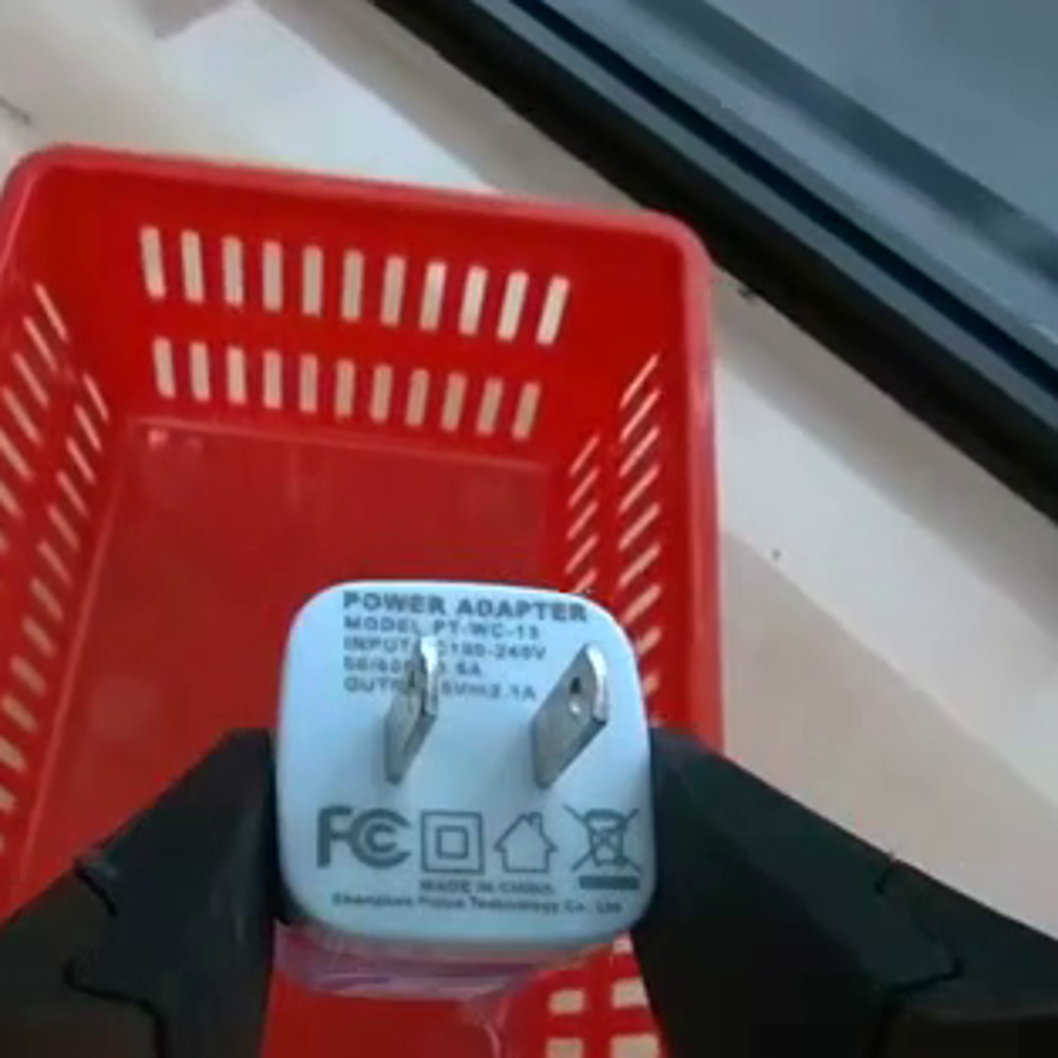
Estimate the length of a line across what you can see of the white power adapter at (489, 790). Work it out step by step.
Real size: about 3.2 cm
Endpoints: (277, 790), (648, 790)
Size in the image = 648 - 277 = 371 px
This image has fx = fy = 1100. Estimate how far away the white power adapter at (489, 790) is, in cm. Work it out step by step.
Distance from the camera = focal length * real size / size in the image = 1100 * 3.2 / 371 = 9.5 cm
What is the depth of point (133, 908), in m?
0.069
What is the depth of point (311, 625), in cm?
9.8
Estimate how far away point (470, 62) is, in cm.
26.9
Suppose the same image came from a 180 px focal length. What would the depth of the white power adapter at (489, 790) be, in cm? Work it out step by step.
Distance from the camera = focal length * real size / size in the image = 180 * 3.2 / 371 = 1.6 cm
